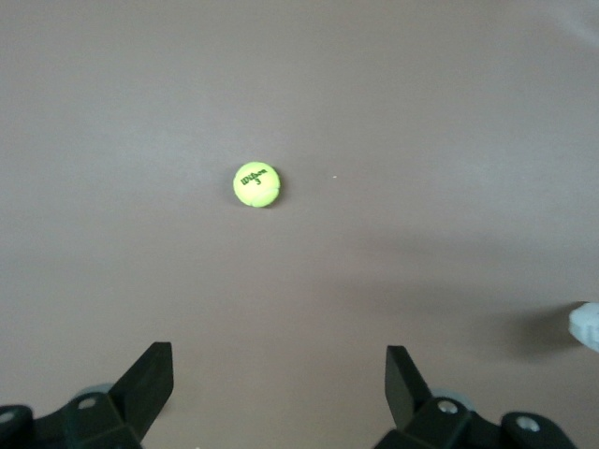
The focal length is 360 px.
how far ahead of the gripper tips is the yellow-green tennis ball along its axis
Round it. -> Approximately 0.37 metres.
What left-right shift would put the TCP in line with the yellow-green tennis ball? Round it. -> Close to 0.06 metres to the left.
